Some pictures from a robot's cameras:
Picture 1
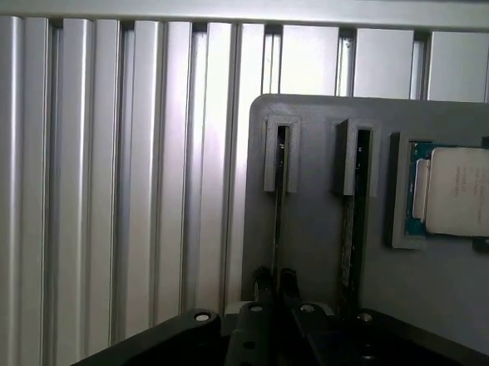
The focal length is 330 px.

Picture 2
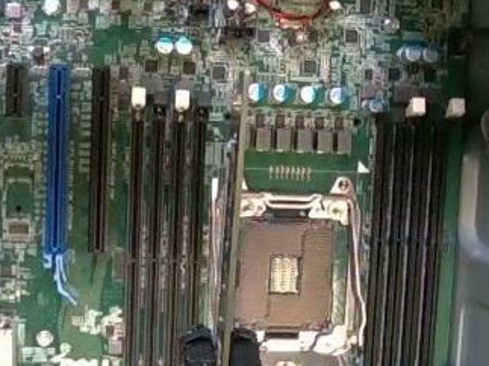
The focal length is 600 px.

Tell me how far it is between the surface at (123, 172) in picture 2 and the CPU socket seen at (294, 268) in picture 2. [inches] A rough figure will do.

4 inches

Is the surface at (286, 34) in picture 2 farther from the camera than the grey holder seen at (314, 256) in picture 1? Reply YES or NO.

YES

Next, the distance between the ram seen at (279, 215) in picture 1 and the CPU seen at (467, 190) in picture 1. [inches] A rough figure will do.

4 inches

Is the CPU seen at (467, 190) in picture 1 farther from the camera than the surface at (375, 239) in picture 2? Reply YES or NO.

NO

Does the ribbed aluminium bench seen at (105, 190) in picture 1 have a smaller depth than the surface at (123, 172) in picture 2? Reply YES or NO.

YES

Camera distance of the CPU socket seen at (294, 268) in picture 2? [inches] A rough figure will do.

12 inches

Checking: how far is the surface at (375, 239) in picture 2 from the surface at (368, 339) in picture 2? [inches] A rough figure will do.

2 inches

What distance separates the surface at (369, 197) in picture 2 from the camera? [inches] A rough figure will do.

12 inches

